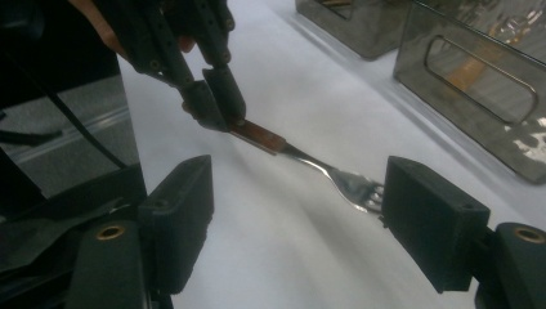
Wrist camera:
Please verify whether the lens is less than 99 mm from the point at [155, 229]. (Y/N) Y
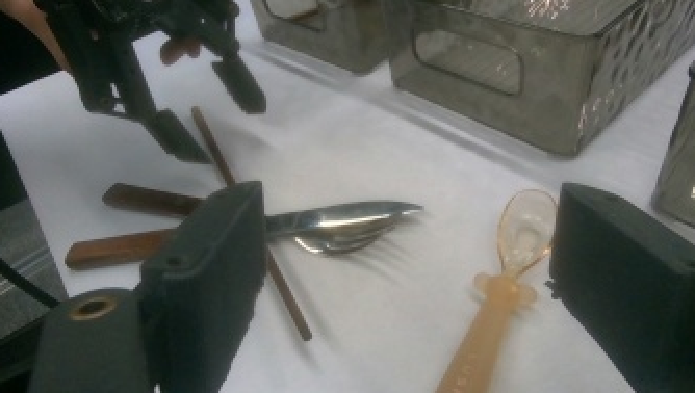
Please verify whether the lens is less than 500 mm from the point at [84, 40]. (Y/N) Y
